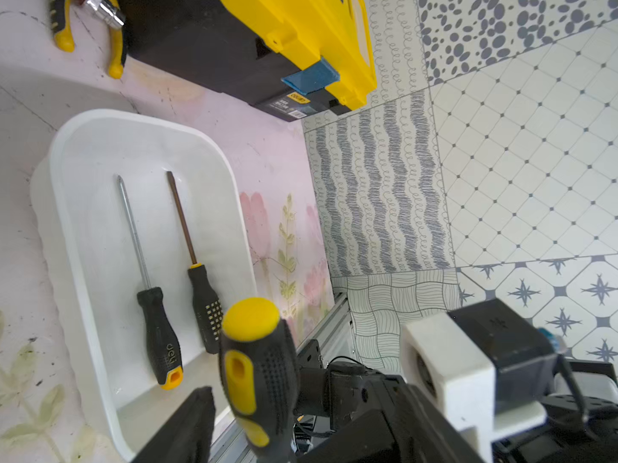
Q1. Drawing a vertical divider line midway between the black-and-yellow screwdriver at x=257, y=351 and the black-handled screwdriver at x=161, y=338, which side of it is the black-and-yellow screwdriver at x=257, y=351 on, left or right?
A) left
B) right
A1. B)

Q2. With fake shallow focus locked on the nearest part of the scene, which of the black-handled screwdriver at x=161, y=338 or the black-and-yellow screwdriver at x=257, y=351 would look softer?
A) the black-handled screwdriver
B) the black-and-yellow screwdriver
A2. A)

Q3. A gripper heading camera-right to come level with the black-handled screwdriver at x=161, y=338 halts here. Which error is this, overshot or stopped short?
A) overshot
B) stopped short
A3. A)

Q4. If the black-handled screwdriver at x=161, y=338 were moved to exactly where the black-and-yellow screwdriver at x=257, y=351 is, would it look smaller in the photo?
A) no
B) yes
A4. A)

